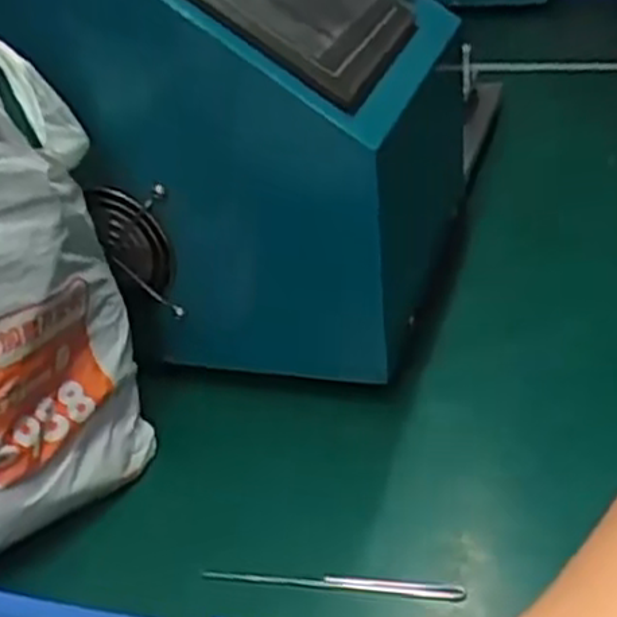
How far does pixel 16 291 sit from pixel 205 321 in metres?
0.178

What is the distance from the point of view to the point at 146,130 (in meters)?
0.595

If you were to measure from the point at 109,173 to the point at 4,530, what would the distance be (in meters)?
0.284

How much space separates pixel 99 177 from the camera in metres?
0.652

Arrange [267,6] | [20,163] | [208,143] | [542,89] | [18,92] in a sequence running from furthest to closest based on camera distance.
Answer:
[542,89] → [208,143] → [267,6] → [18,92] → [20,163]

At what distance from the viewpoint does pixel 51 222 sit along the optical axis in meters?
0.456

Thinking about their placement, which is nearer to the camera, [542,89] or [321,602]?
[321,602]

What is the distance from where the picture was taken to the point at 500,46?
1.191 m

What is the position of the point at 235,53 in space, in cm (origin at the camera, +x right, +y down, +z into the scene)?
(-3.9, -13.6, 49.2)

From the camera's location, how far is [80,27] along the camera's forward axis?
52.1cm

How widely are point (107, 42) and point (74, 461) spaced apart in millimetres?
237

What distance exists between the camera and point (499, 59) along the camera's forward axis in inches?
46.88

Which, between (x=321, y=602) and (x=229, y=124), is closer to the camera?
(x=321, y=602)

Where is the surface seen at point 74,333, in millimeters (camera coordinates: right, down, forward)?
(-125, 13, 494)

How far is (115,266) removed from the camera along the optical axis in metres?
0.569

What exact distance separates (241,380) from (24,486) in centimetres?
18.0

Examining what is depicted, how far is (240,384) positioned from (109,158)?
0.592 feet

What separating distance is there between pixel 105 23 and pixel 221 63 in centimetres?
7.0

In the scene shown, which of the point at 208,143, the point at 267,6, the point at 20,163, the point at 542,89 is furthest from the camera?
the point at 542,89

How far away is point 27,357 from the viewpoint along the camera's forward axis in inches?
17.51

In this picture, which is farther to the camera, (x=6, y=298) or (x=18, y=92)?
(x=18, y=92)

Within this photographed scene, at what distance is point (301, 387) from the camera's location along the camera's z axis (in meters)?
0.586

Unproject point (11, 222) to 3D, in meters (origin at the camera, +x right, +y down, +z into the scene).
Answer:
(-0.142, -0.041, 0.438)
